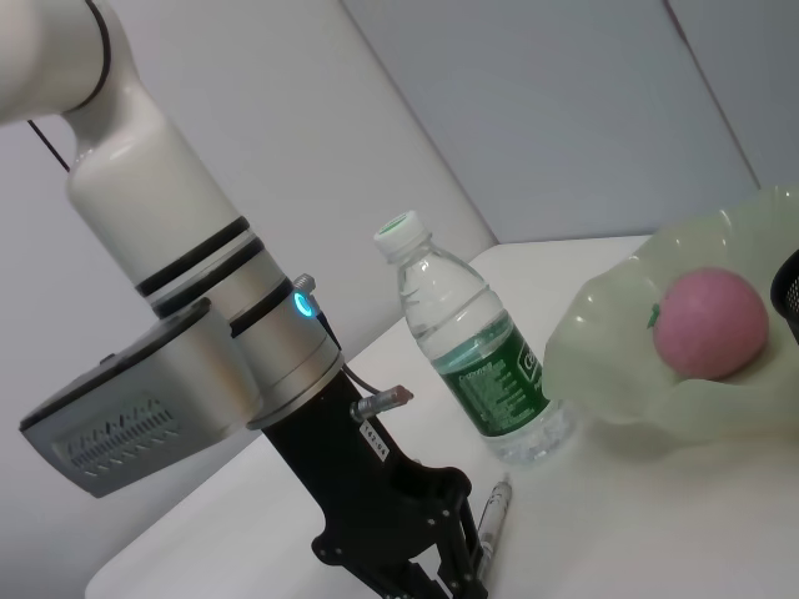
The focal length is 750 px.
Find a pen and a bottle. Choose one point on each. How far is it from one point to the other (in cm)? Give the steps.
Pen: at (493, 519), depth: about 44.6 cm
Bottle: at (468, 351), depth: about 46.6 cm
Offset in the image plane: about 9.8 cm
Depth offset = 46.6 - 44.6 = 2.0 cm
Total distance = sqrt(offset in the image plane^2 + depth offset^2) = sqrt(9.8^2 + 2.0^2) = 10.0 cm
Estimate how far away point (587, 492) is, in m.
0.43
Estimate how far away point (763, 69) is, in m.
0.50
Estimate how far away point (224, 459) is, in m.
0.87
